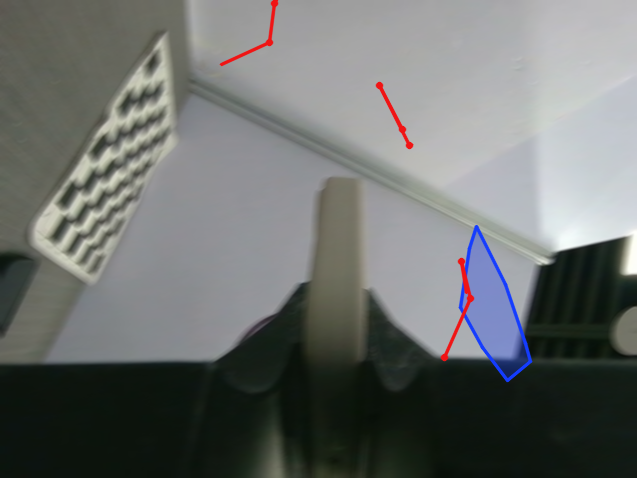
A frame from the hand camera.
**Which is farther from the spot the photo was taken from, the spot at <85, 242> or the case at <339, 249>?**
the spot at <85, 242>

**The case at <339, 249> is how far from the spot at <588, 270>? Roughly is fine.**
roughly 2793 millimetres

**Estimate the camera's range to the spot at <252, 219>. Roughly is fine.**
roughly 920 millimetres

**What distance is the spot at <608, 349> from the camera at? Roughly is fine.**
roughly 2047 millimetres

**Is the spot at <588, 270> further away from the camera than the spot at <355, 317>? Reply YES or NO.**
YES

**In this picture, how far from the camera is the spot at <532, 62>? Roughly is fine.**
roughly 563 millimetres

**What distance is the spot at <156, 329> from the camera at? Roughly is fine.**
roughly 836 millimetres

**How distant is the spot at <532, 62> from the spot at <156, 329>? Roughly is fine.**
roughly 777 millimetres

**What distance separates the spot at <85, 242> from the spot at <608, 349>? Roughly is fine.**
roughly 2326 millimetres

